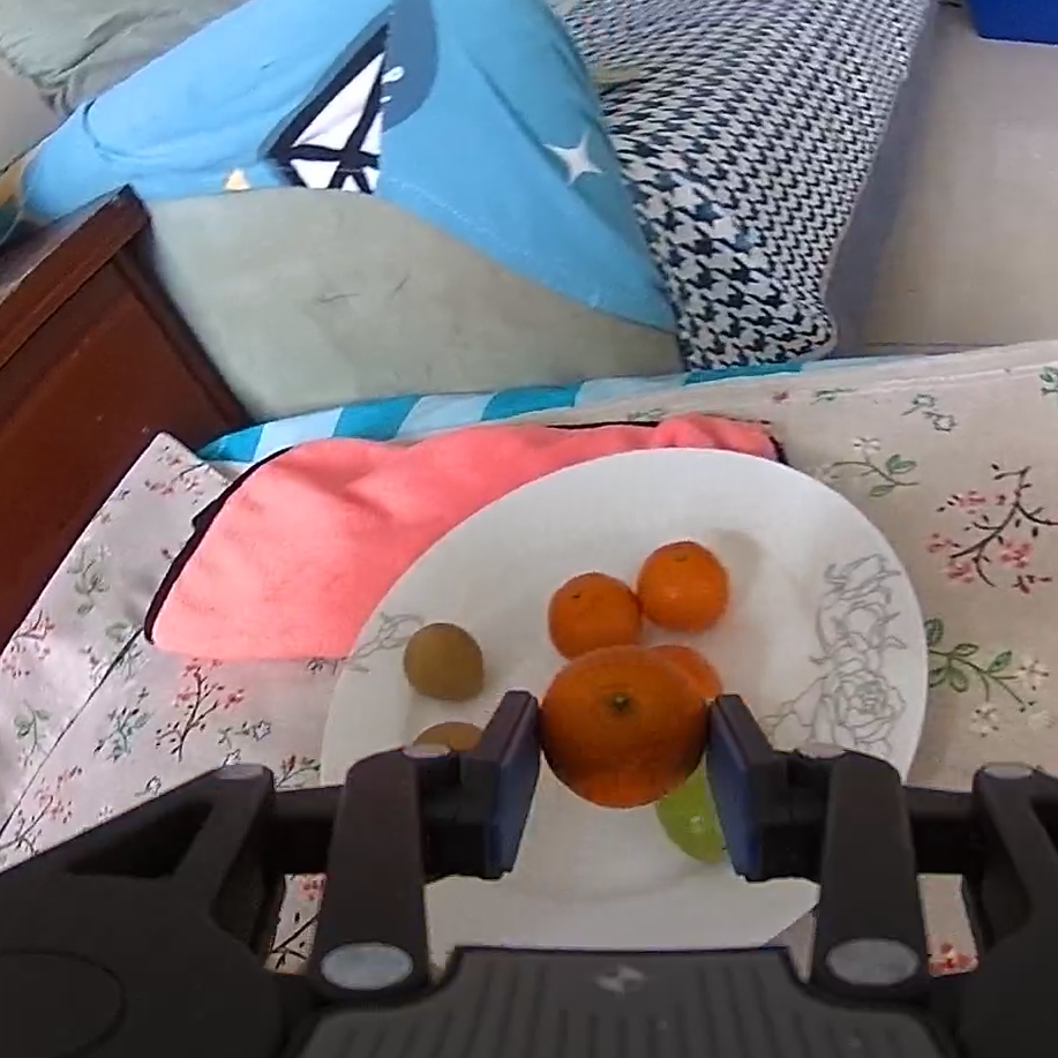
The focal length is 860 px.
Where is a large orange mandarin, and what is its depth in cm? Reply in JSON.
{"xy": [620, 722], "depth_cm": 13.2}
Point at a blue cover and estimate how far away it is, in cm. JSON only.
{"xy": [409, 72], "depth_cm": 33.5}
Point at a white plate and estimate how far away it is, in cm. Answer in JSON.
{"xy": [818, 644], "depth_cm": 26.4}
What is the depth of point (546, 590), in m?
0.321
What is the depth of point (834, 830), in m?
0.079
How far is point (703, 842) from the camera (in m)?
0.218
